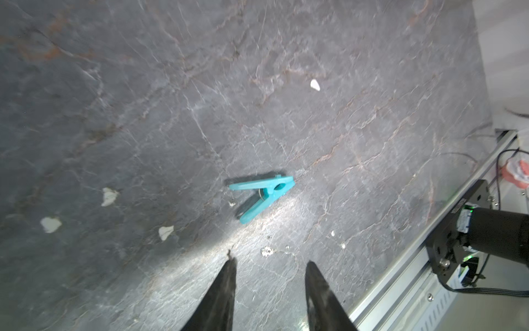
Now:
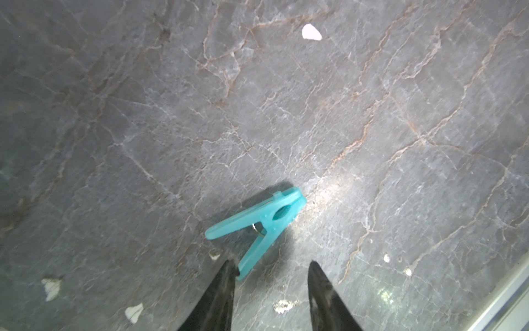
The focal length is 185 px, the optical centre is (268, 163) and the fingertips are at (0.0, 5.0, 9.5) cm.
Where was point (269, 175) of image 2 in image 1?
[277, 159]
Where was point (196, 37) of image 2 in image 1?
[253, 62]
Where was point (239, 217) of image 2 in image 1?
[254, 182]
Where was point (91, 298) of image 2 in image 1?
[137, 212]
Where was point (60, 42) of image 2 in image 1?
[171, 33]
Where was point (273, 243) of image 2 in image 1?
[270, 205]
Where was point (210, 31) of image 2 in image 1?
[262, 62]
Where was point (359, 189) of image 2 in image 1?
[324, 184]
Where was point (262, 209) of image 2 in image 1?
[268, 181]
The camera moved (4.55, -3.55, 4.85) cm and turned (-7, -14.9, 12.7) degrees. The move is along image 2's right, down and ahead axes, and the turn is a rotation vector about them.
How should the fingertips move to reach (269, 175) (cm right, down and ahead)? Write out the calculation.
In image 1: (277, 159)
Lens distortion: small
Without the rotation = (277, 159) rotated by (7, 14.9, -12.7) degrees = (323, 128)
Disparity in x = 323 - 269 = 54 px
Pixels from centre = 323 - 268 = 55 px
Depth = (focal length * move right - pixels from centre * move ahead) / disparity = (185 * 4.55 - 55 * 4.85) / 54 = (841.75 - 266.75) / 54 = 575 / 54 = 10.6 cm
Right of the camera = (x - centre x) * depth / focal length = (269 - 268) * 10.6 / 185 = 0.1 cm
Down from the camera = (y - centre y) * depth / focal length = (175 - 163) * 10.6 / 185 = 0.7 cm
From the fingertips = (right, down, depth) - fingertips = (0.1, 0.7, 10.6) - (0.0, 5.0, 9.5) = (0.1, -4.3, 1.1) cm
Would closing now pinch that exact spot? no
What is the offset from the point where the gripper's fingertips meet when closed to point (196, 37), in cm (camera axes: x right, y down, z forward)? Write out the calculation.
In image 1: (253, 62)
Lens distortion: small
Without the rotation = (253, 62) rotated by (7, 14.9, -12.7) degrees = (275, 32)
Disparity in x = 275 - 196 = 79 px
Pixels from centre = 275 - 268 = 7 px
Depth = (focal length * move right - pixels from centre * move ahead) / disparity = (185 * 4.55 - 7 * 4.85) / 79 = (841.75 - 33.95) / 79 = 807.8 / 79 = 10.2 cm
Right of the camera ~ -4.0 cm
Down from the camera ~ -6.5 cm
From the fingertips = (right, down, depth) - fingertips = (-4.0, -6.5, 10.2) - (0.0, 5.0, 9.5) = (-4.0, -11.5, 0.7) cm
Would closing now pinch that exact spot? no
